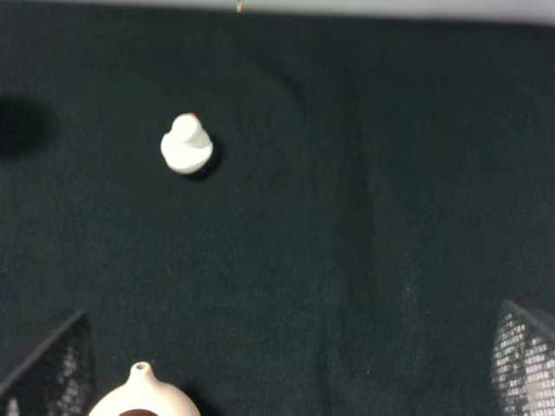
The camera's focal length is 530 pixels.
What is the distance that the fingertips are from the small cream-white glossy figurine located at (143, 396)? About 0.280 meters
